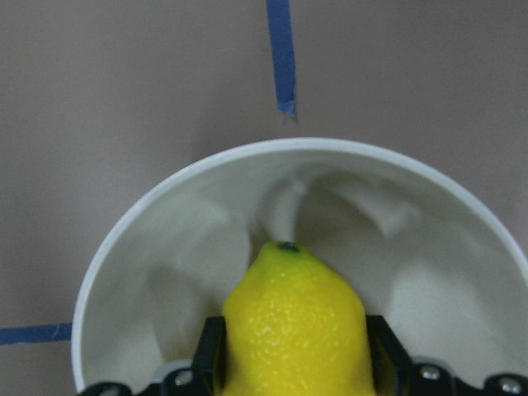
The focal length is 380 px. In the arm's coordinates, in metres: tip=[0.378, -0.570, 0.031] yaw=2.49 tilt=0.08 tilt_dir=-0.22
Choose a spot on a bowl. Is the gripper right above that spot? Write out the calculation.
Bowl: pixel (431, 263)
Spot straight below the gripper: (293, 336)
Offset right in the picture ≈ 0.058 m
Offset up in the picture ≈ 0.029 m
Picture right, in the arm's axes = (cos(yaw), sin(yaw)) = (cos(2.49), sin(2.49)) = (-0.795, 0.606)
Picture up, in the arm's axes = (-sin(yaw), cos(yaw)) = (-0.606, -0.795)
Move = offset right · picture right + offset up · picture up = 0.058 · (-0.795, 0.606) + 0.029 · (-0.606, -0.795) = (-0.064, 0.012) m
New position = tip + move = (0.378, -0.570) + (-0.064, 0.012) = (0.314, -0.558) m
Length of the move = √((-0.064)² + 0.012²) = 0.065 m
Lined up (within 0.02 m)? 0.065 ≥ 0.02, so no
